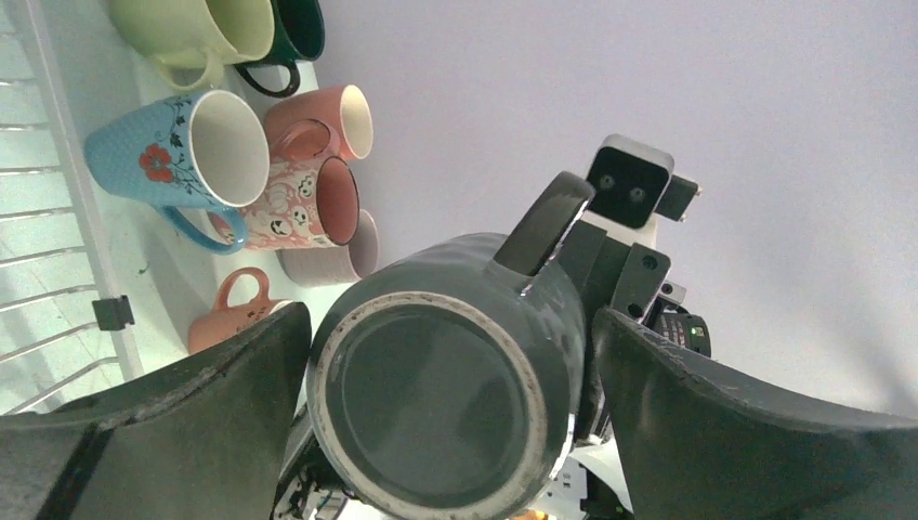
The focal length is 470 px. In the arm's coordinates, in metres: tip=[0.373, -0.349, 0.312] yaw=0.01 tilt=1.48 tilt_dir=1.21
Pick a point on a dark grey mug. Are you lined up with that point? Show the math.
Dark grey mug: pixel (444, 373)
Where the gripper would land if lowered vertically: (456, 317)
Gap right in the picture ≈ -0.016 m
Gap up in the picture ≈ -0.019 m
Picture right, in the arm's axes = (cos(yaw), sin(yaw)) = (cos(0.01), sin(0.01)) = (1.000, 0.010)
Picture up, in the arm's axes = (-sin(yaw), cos(yaw)) = (-0.010, 1.000)
Move = gap right * picture right + gap up * picture up = -0.016 * (1.000, 0.010) + (-0.019) * (-0.010, 1.000) = (-0.016, -0.019) m
Target = tip + move = (0.373, -0.349) + (-0.016, -0.019) = (0.357, -0.368) m
Length of the move = sqrt((-0.016)^2 + (-0.019)^2) = 0.025 m
Lined up (within 0.02 m)? 0.025 >= 0.02, so no
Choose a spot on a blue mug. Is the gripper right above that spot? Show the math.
Blue mug: pixel (176, 156)
Where the gripper would land if lowered vertically: (456, 317)
Gap right in the picture ≈ 0.066 m (measured in the arm's xy plane; from this camera angle, the point appears left of the landing spot)
Gap up in the picture ≈ 0.127 m
Picture right, in the arm's axes = (cos(yaw), sin(yaw)) = (cos(0.01), sin(0.01)) = (1.000, 0.010)
Picture up, in the arm's axes = (-sin(yaw), cos(yaw)) = (-0.010, 1.000)
Move = gap right * picture right + gap up * picture up = 0.066 * (1.000, 0.010) + 0.127 * (-0.010, 1.000) = (0.065, 0.128) m
Target = tip + move = (0.373, -0.349) + (0.065, 0.128) = (0.438, -0.221) m
Length of the move = sqrt(0.065^2 + 0.128^2) = 0.144 m
Lined up (within 0.02 m)? 0.144 >= 0.02, so no
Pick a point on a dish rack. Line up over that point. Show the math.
Dish rack: pixel (65, 313)
Where the gripper would land if lowered vertically: (456, 317)
Gap right in the picture ≈ 0.088 m (measured in the arm's xy plane; from this camera angle, the point appears left of the landing spot)
Gap up in the picture ≈ 0.034 m
Picture right, in the arm's axes = (cos(yaw), sin(yaw)) = (cos(0.01), sin(0.01)) = (1.000, 0.010)
Picture up, in the arm's axes = (-sin(yaw), cos(yaw)) = (-0.010, 1.000)
Move = gap right * picture right + gap up * picture up = 0.088 * (1.000, 0.010) + 0.034 * (-0.010, 1.000) = (0.088, 0.035) m
Target = tip + move = (0.373, -0.349) + (0.088, 0.035) = (0.461, -0.314) m
Length of the move = sqrt(0.088^2 + 0.035^2) = 0.095 m
Lined up before the move (within 0.02 m)? 0.095 >= 0.02, so no
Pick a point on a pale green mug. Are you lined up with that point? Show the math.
Pale green mug: pixel (205, 35)
Where the gripper would land if lowered vertically: (456, 317)
Gap right in the picture ≈ 0.079 m (measured in the arm's xy plane; from this camera angle, the point appears left of the landing spot)
Gap up in the picture ≈ 0.239 m
Picture right, in the arm's axes = (cos(yaw), sin(yaw)) = (cos(0.01), sin(0.01)) = (1.000, 0.010)
Picture up, in the arm's axes = (-sin(yaw), cos(yaw)) = (-0.010, 1.000)
Move = gap right * picture right + gap up * picture up = 0.079 * (1.000, 0.010) + 0.239 * (-0.010, 1.000) = (0.077, 0.240) m
Target = tip + move = (0.373, -0.349) + (0.077, 0.240) = (0.450, -0.109) m
Length of the move = sqrt(0.077^2 + 0.240^2) = 0.252 m
Lined up (within 0.02 m)? 0.252 >= 0.02, so no
